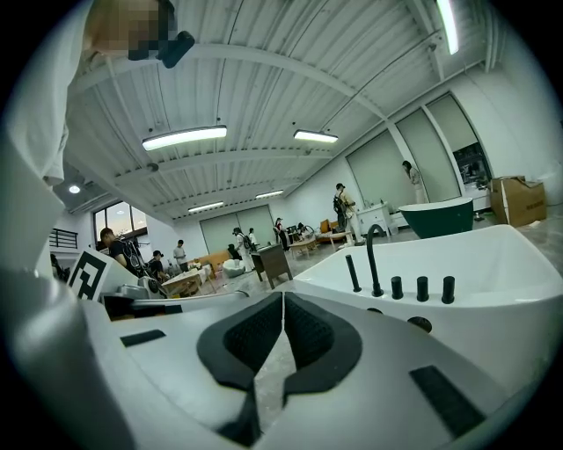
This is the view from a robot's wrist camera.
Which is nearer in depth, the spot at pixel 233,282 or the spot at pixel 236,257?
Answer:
The spot at pixel 233,282.
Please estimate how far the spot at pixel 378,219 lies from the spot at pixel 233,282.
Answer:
Roughly 4.3 m.
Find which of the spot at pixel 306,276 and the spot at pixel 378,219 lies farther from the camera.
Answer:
The spot at pixel 378,219.
